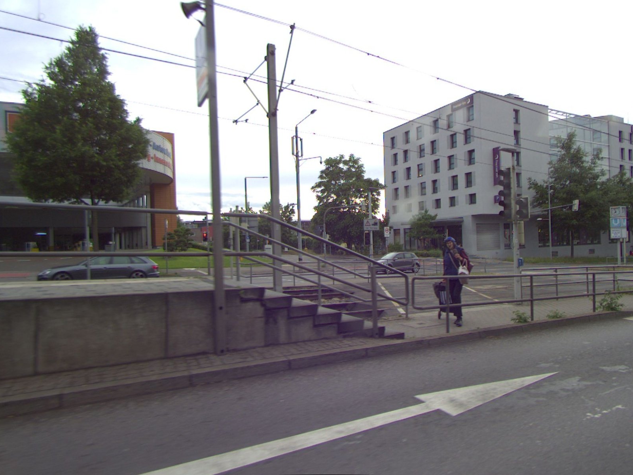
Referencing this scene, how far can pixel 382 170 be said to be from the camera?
2711 inches

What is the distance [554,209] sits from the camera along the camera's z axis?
154ft

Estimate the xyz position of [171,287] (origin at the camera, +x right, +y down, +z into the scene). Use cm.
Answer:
(-164, 54, 448)

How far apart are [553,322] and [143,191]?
7693 cm

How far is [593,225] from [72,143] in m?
63.5

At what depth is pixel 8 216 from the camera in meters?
62.7

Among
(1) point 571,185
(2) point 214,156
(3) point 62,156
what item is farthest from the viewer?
(1) point 571,185

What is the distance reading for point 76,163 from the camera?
70.2 ft

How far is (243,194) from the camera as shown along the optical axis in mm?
49613

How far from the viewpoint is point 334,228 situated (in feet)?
180

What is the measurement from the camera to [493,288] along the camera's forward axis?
13.7 meters

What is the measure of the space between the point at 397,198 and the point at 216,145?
62791mm

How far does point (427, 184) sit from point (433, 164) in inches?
119

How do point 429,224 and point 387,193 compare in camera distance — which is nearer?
point 429,224

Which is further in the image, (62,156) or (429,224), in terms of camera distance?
(429,224)

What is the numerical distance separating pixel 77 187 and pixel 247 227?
21505 millimetres

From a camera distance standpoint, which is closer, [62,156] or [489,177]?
[62,156]

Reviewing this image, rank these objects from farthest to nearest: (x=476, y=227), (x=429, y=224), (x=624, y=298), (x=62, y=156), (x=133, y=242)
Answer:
(x=133, y=242)
(x=429, y=224)
(x=476, y=227)
(x=62, y=156)
(x=624, y=298)

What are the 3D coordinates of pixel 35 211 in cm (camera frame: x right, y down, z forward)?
(-4528, -398, 6465)

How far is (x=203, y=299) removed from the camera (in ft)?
15.4

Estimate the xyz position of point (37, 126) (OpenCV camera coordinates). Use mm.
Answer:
(-14508, -5571, 20858)

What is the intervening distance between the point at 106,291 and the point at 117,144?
2129 centimetres

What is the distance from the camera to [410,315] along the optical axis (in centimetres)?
820
